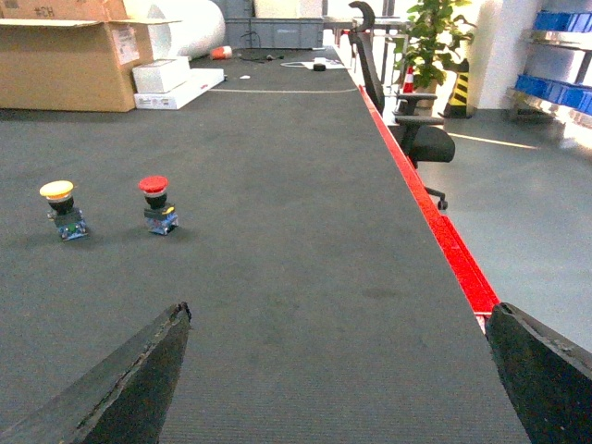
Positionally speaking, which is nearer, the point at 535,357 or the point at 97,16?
the point at 535,357

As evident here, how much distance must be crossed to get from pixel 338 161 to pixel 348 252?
35.5 cm

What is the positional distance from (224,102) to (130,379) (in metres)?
1.316

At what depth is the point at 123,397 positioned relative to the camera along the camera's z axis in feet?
0.230

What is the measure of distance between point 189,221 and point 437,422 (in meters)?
0.431

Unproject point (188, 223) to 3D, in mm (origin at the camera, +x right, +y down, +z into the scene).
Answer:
(-177, -10, 571)

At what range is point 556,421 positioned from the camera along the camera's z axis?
3.06 inches

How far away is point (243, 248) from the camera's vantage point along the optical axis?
51.4cm

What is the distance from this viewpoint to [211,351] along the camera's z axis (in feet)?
1.188

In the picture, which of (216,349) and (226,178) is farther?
(226,178)

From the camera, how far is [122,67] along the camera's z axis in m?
1.105

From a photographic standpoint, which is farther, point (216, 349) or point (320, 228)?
point (320, 228)

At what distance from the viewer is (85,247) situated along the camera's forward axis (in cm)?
51.1

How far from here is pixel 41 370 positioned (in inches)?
13.51

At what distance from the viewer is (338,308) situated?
415 millimetres

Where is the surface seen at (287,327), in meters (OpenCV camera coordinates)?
(-0.017, 0.103, 0.389)

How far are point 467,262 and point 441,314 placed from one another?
0.408 feet
